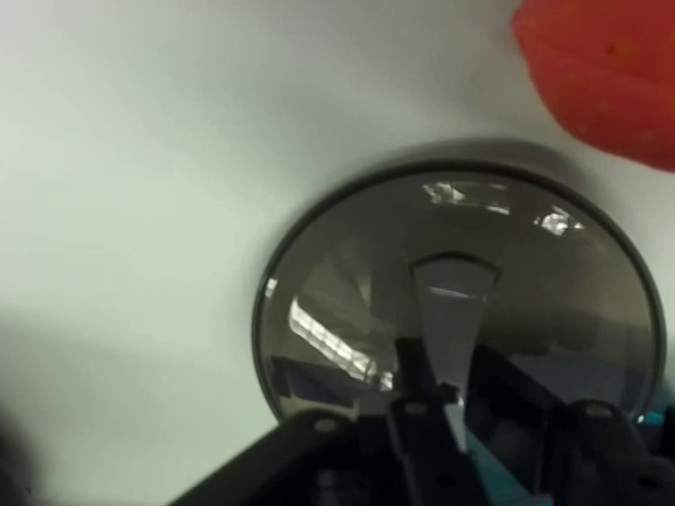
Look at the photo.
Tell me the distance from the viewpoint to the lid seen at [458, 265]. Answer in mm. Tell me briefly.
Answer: From where the picture was taken, the lid seen at [458, 265] is about 170mm away.
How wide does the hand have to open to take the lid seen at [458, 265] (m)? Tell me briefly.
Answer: A gripper closing on the lid seen at [458, 265] needs an opening of about 0.058m.
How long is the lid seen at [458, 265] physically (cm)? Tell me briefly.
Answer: The object referred to as the lid seen at [458, 265] is roughly 10.7cm long.
